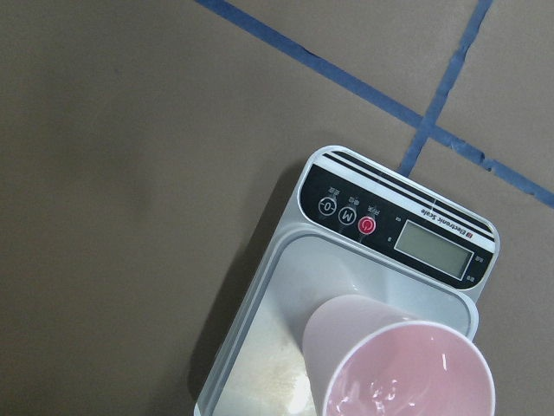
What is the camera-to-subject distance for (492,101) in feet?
0.95

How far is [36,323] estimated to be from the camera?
10.02 inches

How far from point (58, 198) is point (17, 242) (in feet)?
0.12

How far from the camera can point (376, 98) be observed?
276mm

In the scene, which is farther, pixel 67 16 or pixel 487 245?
pixel 487 245

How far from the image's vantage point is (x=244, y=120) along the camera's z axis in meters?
0.26

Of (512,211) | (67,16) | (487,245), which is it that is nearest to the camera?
(67,16)

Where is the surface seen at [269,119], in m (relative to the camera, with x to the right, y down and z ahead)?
(-0.005, -0.060, 0.266)

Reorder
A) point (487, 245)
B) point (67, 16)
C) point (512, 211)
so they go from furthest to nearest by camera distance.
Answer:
point (512, 211)
point (487, 245)
point (67, 16)

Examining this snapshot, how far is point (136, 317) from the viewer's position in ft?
0.86

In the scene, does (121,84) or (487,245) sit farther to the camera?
(487,245)

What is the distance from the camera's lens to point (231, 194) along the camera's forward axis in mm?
266

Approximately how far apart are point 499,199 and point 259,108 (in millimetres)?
187

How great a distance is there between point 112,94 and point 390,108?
18.3 centimetres

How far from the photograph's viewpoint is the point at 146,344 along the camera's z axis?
0.871 feet

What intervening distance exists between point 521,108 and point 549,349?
0.610 ft

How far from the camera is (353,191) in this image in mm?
260

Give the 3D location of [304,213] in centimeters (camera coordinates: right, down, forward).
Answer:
(1.7, 0.2, 25.7)

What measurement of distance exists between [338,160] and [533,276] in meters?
0.18

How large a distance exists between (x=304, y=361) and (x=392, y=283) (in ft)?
0.24

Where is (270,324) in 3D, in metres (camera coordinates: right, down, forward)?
(-0.004, 0.069, 0.244)

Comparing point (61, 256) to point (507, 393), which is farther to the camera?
point (507, 393)

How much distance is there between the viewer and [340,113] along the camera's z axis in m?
0.27
